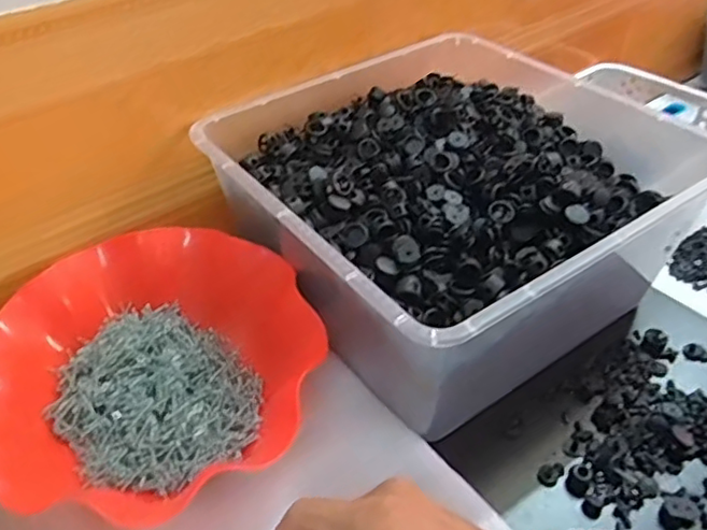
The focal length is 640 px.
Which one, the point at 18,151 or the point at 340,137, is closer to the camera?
the point at 18,151

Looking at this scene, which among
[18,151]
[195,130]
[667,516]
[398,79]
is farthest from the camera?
[398,79]

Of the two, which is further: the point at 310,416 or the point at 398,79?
the point at 398,79

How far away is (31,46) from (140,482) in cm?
29.2

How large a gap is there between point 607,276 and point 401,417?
0.240 metres

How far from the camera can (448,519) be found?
32.3cm

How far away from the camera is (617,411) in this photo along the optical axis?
0.463 metres

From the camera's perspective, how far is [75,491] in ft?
1.299

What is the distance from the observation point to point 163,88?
0.481 meters

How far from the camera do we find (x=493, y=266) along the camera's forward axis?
1.379ft

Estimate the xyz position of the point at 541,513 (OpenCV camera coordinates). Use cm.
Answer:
(12.1, 16.0, 41.9)

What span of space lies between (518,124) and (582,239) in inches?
5.64

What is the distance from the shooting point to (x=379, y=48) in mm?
613

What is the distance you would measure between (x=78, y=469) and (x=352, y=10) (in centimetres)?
43.2

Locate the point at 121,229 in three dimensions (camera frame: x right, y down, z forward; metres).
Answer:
(-0.192, -0.029, 0.523)

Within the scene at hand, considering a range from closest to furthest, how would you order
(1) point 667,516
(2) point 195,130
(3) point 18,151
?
1. (1) point 667,516
2. (3) point 18,151
3. (2) point 195,130

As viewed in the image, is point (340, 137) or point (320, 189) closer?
point (320, 189)

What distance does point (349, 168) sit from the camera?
492 mm

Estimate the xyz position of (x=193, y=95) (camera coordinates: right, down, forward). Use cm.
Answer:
(-12.5, -13.2, 49.8)

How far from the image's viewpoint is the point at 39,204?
1.575ft

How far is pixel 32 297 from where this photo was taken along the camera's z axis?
462 millimetres

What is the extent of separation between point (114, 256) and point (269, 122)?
172 millimetres

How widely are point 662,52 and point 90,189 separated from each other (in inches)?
38.02
